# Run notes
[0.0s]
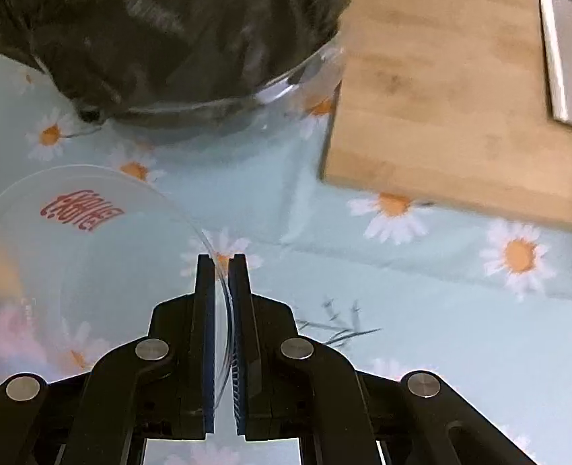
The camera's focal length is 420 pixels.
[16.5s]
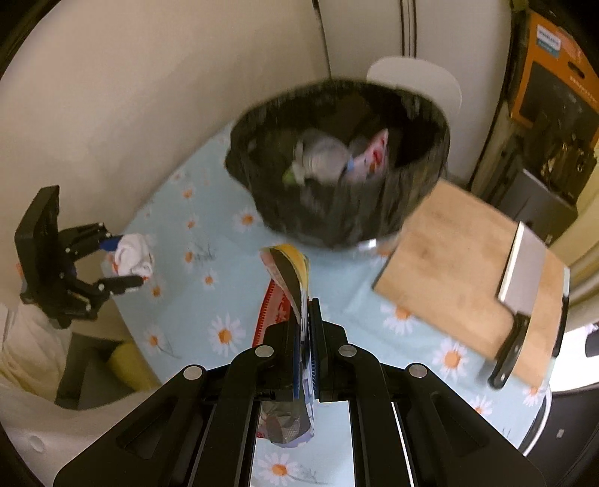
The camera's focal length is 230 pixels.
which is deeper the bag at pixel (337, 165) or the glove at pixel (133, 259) the bag
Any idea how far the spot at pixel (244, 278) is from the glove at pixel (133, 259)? 192 millimeters
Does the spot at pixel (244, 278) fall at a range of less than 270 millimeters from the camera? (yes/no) no
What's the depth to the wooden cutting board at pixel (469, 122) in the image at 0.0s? 288 millimeters
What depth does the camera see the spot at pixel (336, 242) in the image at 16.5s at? 240 millimeters
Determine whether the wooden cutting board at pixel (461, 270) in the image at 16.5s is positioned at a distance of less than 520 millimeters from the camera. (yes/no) yes
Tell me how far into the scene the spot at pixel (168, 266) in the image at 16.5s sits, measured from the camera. 409 millimeters
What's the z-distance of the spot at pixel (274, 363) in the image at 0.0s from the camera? 84 millimeters
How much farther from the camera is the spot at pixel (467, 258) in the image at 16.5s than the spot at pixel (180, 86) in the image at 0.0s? 91 millimeters
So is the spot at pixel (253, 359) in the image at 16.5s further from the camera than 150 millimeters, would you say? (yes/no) no
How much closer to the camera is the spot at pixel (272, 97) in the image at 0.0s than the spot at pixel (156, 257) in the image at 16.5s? 172 millimeters
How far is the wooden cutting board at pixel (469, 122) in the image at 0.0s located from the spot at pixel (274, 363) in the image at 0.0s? 271 millimeters
